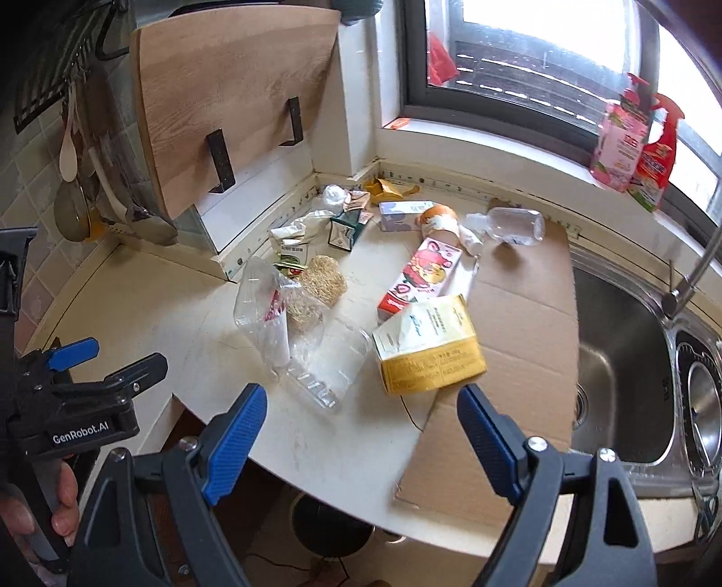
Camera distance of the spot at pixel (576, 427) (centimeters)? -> 39.5 cm
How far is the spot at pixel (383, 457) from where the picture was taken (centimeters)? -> 23.4 cm
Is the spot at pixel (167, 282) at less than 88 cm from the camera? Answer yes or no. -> yes
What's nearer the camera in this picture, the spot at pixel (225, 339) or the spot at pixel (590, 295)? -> the spot at pixel (225, 339)
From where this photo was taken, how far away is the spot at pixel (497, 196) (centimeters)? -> 46.3 cm
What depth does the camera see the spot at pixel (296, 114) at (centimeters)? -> 32.6 cm
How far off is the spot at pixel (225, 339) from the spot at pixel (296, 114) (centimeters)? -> 33.5 cm
